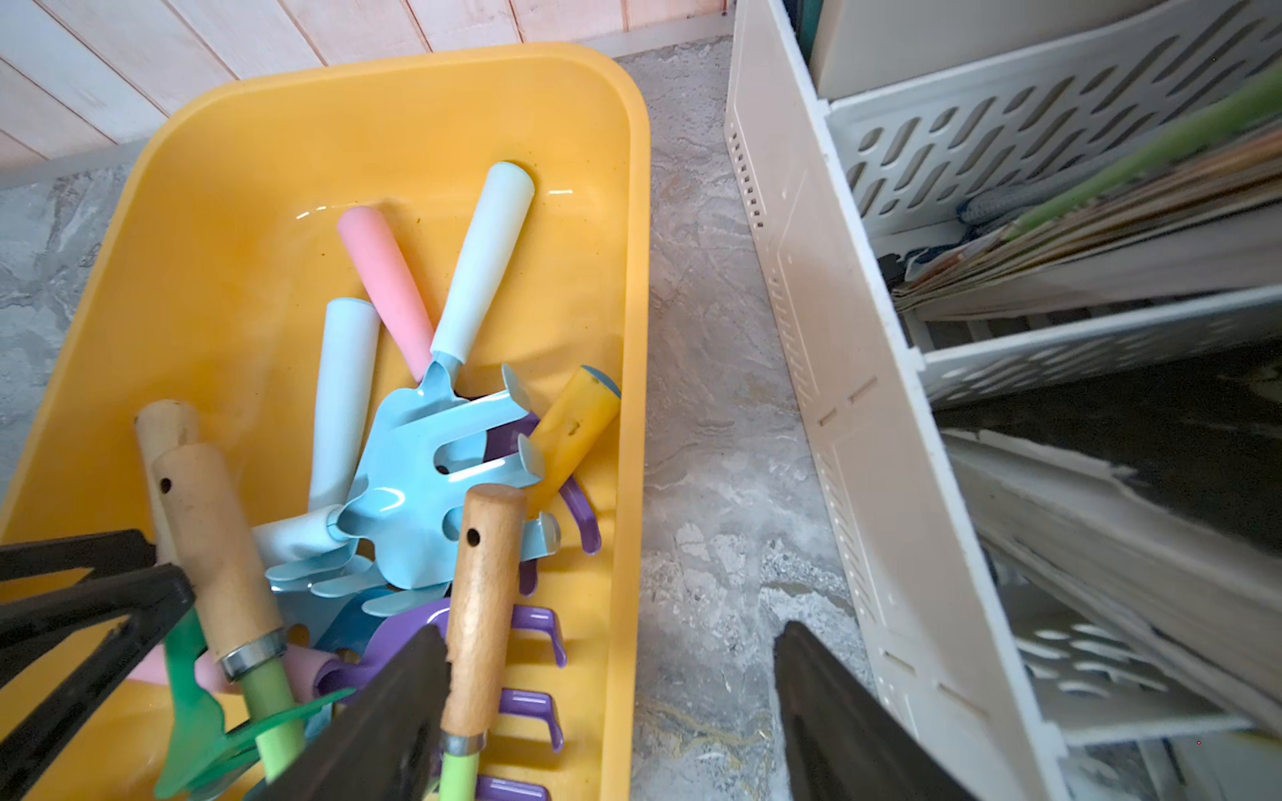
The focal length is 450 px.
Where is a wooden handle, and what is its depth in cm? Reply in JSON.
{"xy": [487, 579], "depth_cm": 16.0}
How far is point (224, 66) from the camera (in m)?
0.327
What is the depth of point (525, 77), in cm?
19.5
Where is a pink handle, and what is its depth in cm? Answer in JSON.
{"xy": [376, 254], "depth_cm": 23.0}
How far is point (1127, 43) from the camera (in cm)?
13.4
